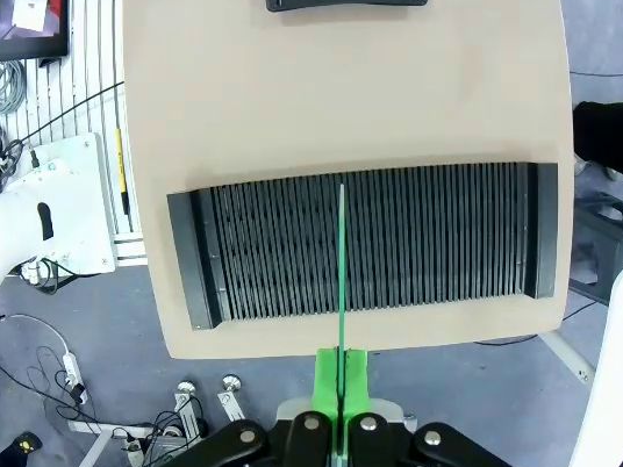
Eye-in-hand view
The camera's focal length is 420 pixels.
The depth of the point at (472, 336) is 55.1 centimeters.
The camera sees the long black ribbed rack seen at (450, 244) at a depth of 50.3 centimeters.
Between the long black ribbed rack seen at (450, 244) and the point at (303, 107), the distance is 25.0 centimeters.
